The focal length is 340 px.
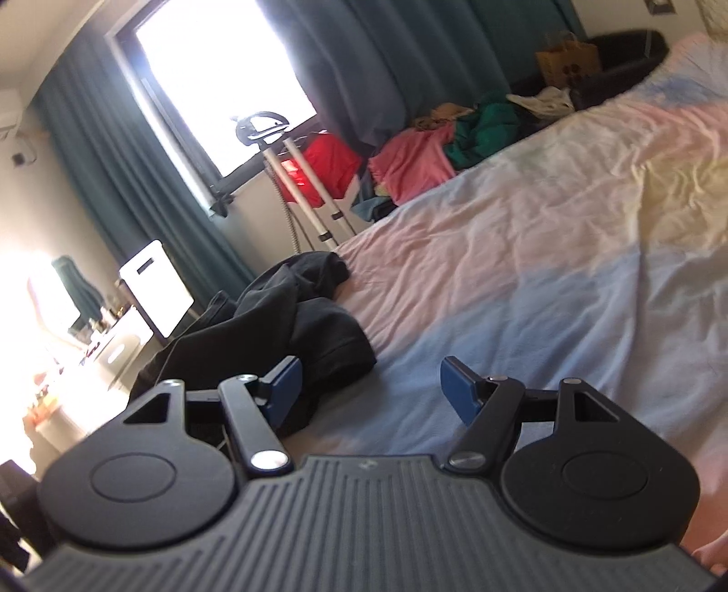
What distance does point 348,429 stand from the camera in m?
0.31

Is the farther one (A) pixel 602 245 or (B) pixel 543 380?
(A) pixel 602 245

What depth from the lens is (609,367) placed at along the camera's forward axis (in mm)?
205

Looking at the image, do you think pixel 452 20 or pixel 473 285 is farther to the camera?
pixel 452 20

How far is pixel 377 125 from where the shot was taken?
1368 millimetres

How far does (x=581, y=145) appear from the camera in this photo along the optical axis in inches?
19.91

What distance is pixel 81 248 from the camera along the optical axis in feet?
4.86

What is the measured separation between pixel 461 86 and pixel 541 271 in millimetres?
1316

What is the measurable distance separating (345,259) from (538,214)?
0.34 m

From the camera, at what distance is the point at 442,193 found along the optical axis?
60.5 cm

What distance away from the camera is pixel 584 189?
41.1 centimetres

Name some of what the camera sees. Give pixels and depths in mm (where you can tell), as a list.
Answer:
- garment steamer stand (291, 182): 1127 mm
- white dresser (114, 346)
- bed sheet (546, 283): 322 mm
- black garment (282, 328): 417 mm

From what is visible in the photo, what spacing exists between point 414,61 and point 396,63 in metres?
0.08

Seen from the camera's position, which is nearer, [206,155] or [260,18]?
[260,18]

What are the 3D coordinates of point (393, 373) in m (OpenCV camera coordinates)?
(0.023, 0.091, 0.345)

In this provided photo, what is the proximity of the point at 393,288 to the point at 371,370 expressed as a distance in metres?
0.15

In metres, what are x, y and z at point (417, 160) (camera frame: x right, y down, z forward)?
(0.181, -0.495, 1.259)

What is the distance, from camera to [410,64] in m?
1.26
